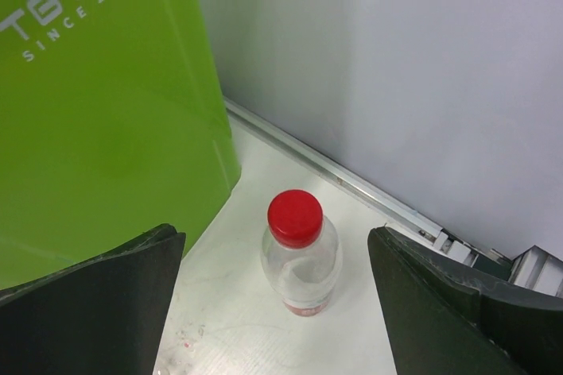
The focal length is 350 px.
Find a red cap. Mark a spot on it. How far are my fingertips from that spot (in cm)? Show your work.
Where the fingertips would meet: pixel (273, 232), depth ≈ 14.9 cm
Red cap: pixel (296, 210), depth ≈ 19.3 cm
Forward = object depth − fingertip depth = 19.3 − 14.9 = 4.4 cm
Right of the fingertips ≈ 1.2 cm
Down from the fingertips ≈ -0.7 cm
Straight-line distance = √(forward² + right² + down²) = √(4.4² + 1.2² + (-0.7)²) = 4.6 cm
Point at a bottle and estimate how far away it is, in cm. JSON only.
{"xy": [300, 241], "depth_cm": 19.3}
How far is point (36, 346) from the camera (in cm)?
6.2
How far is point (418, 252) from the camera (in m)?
0.11
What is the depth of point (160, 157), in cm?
28.5
